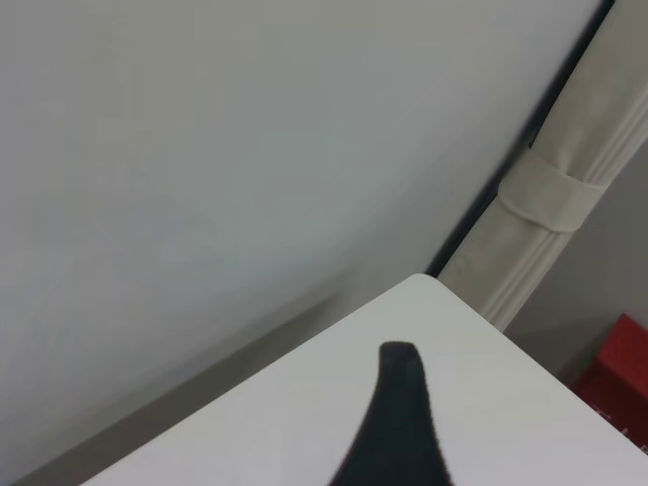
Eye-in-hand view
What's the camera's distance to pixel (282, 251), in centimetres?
59.4 cm
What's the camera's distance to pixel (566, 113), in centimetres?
89.1 cm
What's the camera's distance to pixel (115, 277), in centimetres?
42.0 cm
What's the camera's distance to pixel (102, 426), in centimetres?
56.4 cm
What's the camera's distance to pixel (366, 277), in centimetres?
87.1 cm
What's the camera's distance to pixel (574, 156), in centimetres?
91.7 cm
